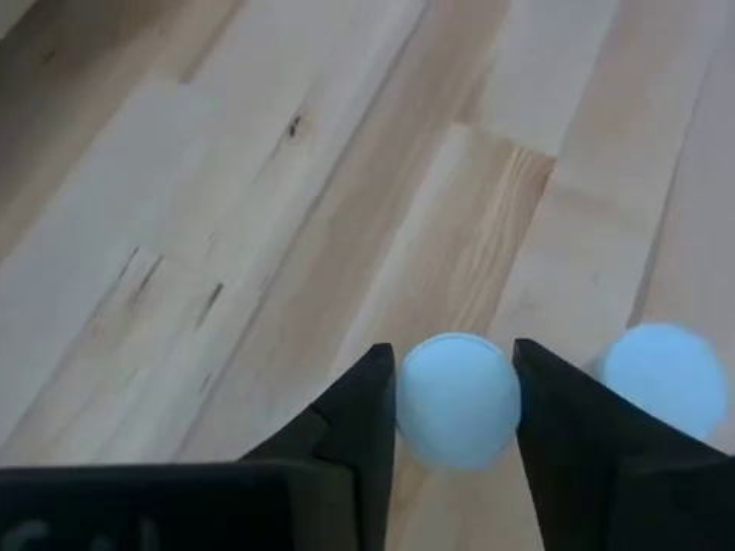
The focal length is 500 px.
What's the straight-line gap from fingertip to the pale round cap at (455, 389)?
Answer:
12mm
